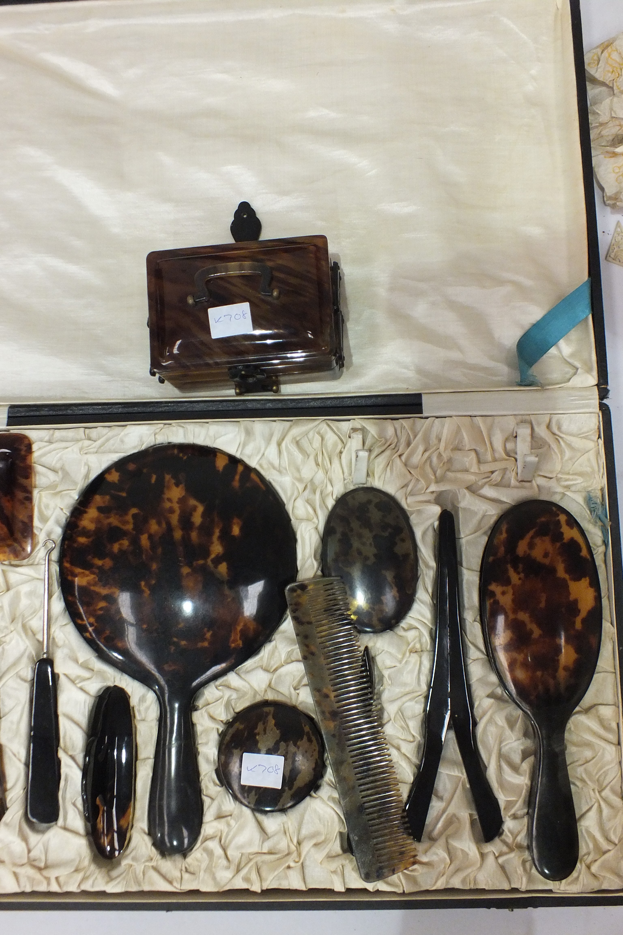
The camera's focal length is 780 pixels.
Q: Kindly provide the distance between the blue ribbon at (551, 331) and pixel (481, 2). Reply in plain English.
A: roughly 25 centimetres
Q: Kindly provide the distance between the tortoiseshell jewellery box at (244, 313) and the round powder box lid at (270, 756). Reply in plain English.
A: roughly 28 centimetres
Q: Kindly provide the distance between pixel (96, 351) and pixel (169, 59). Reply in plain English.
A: roughly 22 centimetres
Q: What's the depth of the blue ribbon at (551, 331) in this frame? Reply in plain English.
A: About 53 centimetres from the camera.
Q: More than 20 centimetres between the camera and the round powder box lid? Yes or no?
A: yes
